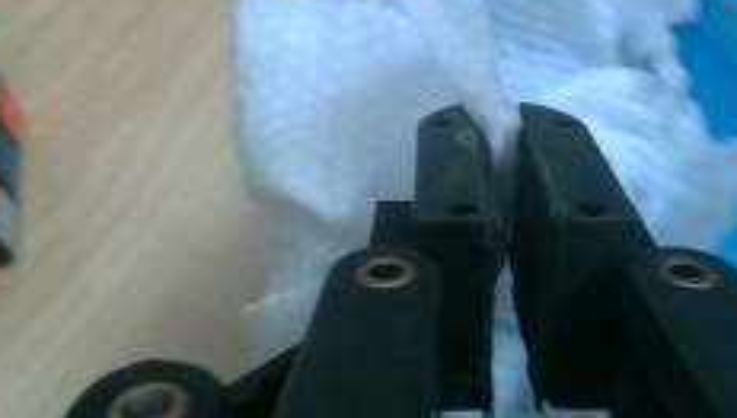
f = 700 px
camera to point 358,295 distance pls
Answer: I'd estimate 6.9 centimeters.
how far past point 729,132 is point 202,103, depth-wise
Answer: That's about 8.1 centimeters.
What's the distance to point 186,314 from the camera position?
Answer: Depth: 19.7 centimeters.
